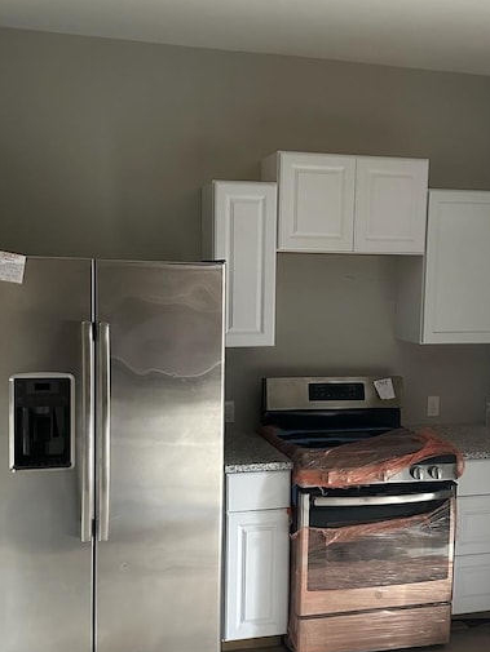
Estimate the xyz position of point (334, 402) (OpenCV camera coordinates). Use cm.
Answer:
(44, 37, 389)

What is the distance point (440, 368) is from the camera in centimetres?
414

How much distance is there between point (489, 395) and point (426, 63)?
1726mm

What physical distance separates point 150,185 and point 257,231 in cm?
59

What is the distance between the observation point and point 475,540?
3.59 metres

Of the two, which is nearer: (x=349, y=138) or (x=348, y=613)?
(x=348, y=613)

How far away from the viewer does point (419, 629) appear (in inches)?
135

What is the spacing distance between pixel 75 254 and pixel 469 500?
2.10 m

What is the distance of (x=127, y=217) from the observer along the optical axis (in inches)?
145

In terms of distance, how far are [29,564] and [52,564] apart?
0.08 meters

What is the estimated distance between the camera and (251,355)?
12.6ft

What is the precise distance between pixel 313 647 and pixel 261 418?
3.50ft

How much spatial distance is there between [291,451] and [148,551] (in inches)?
29.8

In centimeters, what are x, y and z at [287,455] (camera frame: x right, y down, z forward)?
(19, 56, 344)

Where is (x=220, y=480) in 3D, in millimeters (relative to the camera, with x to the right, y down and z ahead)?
(-97, 618, 3164)

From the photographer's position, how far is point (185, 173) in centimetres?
375

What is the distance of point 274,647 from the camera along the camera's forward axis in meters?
3.52

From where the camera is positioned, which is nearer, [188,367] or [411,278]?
[188,367]

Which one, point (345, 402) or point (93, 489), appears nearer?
point (93, 489)

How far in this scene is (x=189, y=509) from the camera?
10.3 feet

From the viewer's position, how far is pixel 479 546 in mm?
3600
